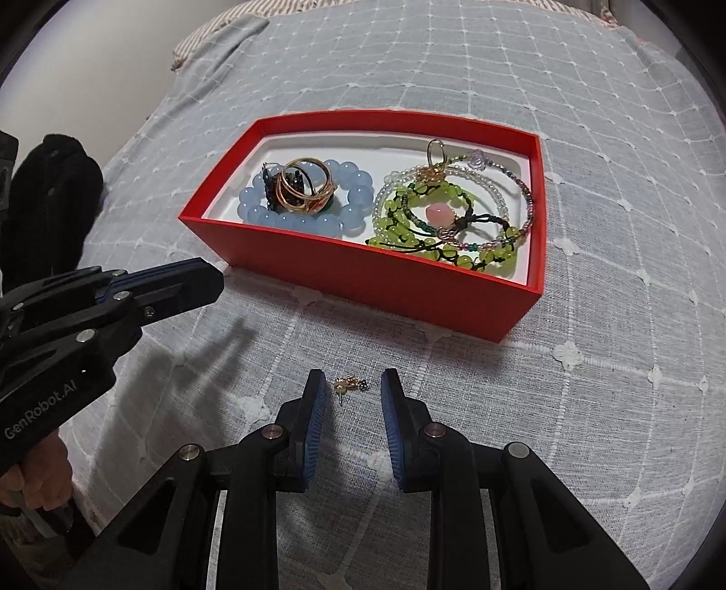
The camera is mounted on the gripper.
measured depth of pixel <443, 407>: 11.5 cm
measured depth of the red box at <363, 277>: 11.5 cm
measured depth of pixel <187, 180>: 25.9 cm
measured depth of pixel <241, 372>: 14.2 cm
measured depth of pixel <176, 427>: 13.2 cm
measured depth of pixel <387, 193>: 12.6 cm
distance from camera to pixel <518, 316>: 9.0 cm
